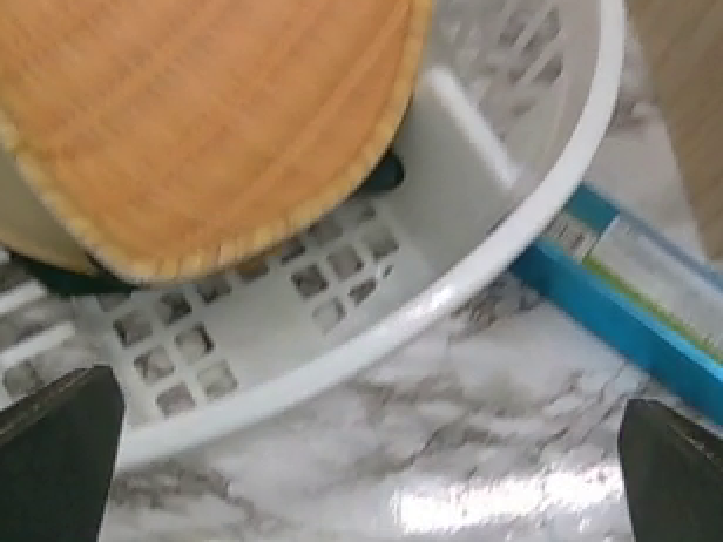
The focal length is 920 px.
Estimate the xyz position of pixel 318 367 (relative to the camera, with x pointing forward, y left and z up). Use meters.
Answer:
(0.293, 0.014, -0.031)

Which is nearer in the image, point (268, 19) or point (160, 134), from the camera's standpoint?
point (160, 134)

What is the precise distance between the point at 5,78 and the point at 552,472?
31.2 cm

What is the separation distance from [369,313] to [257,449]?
0.290 ft

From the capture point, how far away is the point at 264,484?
437 mm

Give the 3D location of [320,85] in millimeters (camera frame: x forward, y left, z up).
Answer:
(436, 19, 87)

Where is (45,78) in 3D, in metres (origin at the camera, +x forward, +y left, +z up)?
(0.402, 0.135, 0.082)

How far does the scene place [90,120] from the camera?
0.402m

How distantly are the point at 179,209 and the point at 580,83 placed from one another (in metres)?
0.170

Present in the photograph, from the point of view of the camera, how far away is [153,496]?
42.7 cm

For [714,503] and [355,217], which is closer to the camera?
[714,503]

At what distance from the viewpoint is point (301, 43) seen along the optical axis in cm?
44.7

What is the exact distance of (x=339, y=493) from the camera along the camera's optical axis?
0.441 m

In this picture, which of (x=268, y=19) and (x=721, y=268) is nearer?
(x=268, y=19)

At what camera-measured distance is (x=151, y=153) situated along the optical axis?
403 millimetres

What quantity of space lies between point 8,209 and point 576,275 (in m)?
0.269

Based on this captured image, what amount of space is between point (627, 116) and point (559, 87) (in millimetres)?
179

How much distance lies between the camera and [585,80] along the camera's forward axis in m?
0.363

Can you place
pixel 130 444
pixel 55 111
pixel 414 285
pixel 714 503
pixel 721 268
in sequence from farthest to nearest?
pixel 721 268, pixel 414 285, pixel 55 111, pixel 130 444, pixel 714 503

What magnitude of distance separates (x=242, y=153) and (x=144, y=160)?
0.141ft

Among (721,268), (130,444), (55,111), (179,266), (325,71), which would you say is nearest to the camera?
(130,444)

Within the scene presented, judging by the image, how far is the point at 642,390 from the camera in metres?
0.485

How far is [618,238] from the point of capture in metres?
0.470
